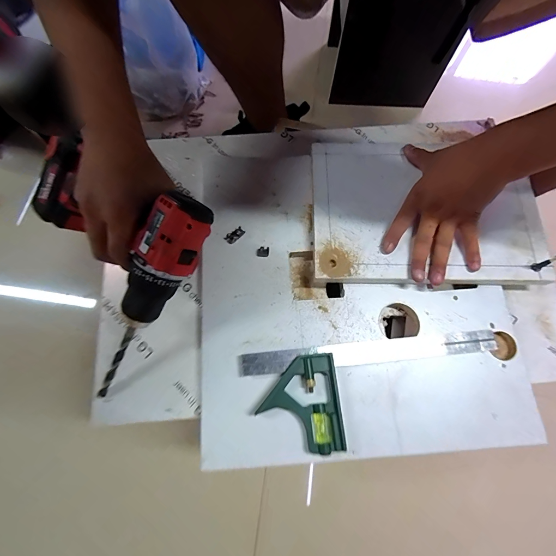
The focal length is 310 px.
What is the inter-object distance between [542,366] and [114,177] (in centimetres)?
54.4

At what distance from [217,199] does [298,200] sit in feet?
0.373

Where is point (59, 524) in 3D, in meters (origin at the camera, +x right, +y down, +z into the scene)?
(-0.427, 0.481, 0.599)

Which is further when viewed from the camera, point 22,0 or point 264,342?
point 22,0

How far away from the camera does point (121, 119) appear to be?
309 mm

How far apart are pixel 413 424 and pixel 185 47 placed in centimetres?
86.0

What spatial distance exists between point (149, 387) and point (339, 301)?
254mm

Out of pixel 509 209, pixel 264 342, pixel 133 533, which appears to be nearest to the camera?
pixel 264 342

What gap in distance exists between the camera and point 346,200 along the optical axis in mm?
413

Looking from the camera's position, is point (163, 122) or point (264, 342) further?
point (163, 122)

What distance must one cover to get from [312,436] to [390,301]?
18.5 cm

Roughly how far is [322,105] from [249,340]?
2.247 ft

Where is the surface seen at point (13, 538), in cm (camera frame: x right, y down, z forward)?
(-49.5, 48.8, 57.4)

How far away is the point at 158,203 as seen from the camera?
0.296 meters

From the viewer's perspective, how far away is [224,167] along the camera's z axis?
1.463 feet

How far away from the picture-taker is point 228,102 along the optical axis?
810 mm

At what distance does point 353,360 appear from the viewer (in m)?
0.365

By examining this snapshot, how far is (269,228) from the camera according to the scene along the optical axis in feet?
1.367

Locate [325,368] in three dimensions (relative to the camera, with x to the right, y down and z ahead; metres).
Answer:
(0.055, 0.103, 0.352)

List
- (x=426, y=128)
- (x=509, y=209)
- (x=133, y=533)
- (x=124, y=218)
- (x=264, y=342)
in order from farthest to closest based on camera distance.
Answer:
(x=133, y=533)
(x=426, y=128)
(x=509, y=209)
(x=264, y=342)
(x=124, y=218)

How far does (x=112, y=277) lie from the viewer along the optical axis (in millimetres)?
410

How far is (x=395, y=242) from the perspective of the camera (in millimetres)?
381

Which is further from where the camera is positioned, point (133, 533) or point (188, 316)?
point (133, 533)
